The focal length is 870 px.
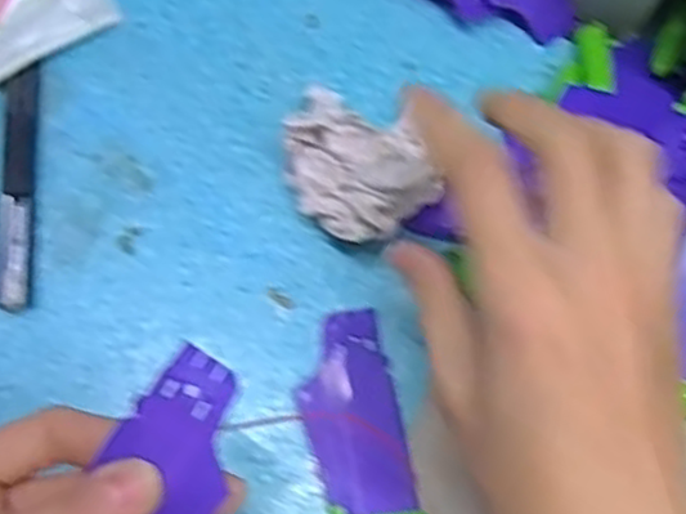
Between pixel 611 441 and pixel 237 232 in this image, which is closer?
pixel 611 441

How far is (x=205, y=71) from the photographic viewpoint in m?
0.384

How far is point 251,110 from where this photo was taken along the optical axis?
377mm

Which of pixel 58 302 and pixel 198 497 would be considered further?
pixel 58 302

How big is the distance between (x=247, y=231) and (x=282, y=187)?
0.077 ft

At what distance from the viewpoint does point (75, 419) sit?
0.260 m

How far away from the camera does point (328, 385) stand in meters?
0.332

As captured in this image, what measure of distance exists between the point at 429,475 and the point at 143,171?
0.172 m

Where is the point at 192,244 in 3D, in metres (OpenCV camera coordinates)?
(-0.062, -0.005, 0.355)

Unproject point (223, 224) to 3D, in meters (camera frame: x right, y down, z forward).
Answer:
(-0.049, -0.013, 0.359)

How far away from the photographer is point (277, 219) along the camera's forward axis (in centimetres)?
35.9

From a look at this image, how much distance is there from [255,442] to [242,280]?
6.6 centimetres

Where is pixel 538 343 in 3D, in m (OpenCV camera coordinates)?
(0.051, 0.023, 0.229)

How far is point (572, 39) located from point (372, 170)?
122 mm

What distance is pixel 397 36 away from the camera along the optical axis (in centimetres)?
39.3

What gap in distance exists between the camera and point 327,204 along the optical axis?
1.126ft

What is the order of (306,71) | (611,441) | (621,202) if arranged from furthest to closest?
(306,71) > (621,202) > (611,441)

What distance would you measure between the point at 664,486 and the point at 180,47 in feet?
0.878

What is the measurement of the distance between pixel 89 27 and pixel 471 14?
16.3 centimetres

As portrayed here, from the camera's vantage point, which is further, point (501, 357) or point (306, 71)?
point (306, 71)

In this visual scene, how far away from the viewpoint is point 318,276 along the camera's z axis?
0.351 m

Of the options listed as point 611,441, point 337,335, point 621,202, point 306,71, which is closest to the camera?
point 611,441

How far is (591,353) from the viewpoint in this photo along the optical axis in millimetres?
227
